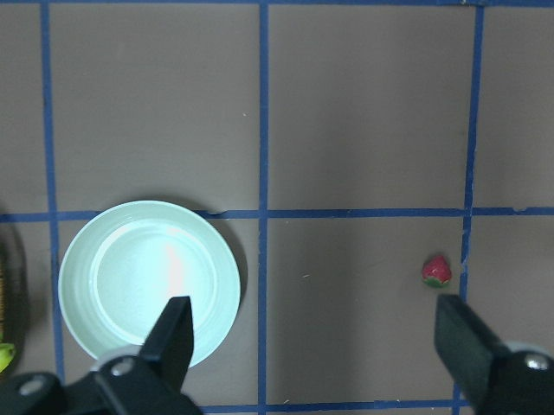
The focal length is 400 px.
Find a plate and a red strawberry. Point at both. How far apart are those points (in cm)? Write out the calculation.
Plate: pixel (144, 252), depth ≈ 46.2 cm
Red strawberry: pixel (437, 274), depth ≈ 46.0 cm
Gap across the image ≈ 33.5 cm
Depth gap = 46.2 − 46.0 = 0.2 cm
Straight-line distance = √(gap across the image² + depth gap²) = √(33.5² + 0.2²) = 33.5 cm
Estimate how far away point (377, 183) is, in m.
0.468
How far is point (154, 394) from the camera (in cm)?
8.5
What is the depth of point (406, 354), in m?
0.490
